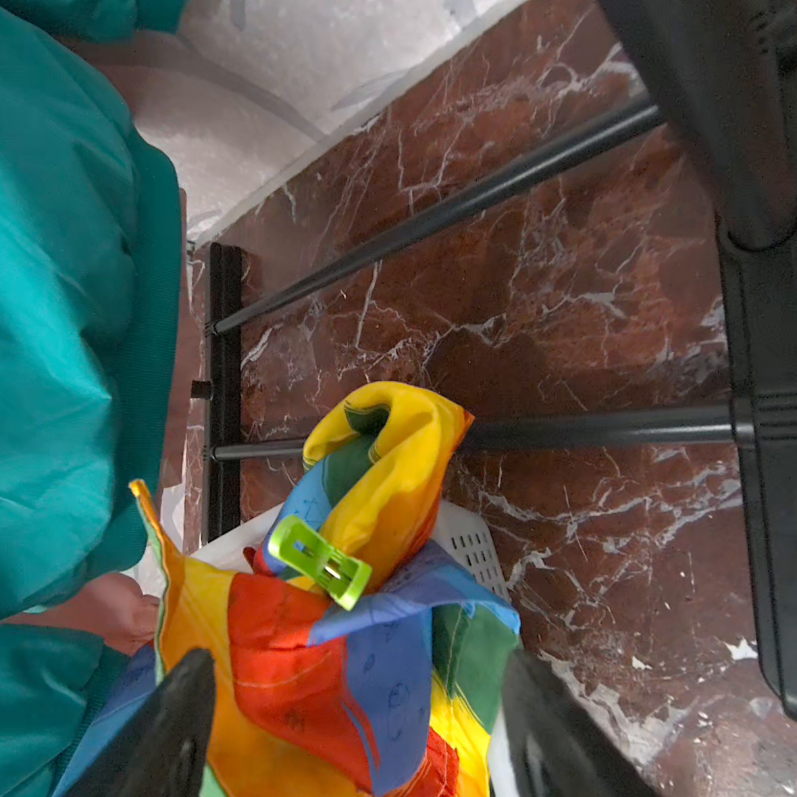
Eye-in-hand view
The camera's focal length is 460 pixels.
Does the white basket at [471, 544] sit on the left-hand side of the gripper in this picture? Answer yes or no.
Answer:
no
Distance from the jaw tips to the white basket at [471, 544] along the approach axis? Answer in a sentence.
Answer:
In the pointing direction, the distance still to close between the jaws and the white basket at [471, 544] is 156 mm.
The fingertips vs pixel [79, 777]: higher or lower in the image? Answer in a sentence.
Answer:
The fingertips are higher in the image.
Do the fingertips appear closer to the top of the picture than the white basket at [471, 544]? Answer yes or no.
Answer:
No.
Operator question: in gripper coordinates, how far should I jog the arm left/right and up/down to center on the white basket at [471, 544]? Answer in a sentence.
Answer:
To center the white basket at [471, 544] on the tool axis, the gripper moves 71 mm to the right and 110 mm down.
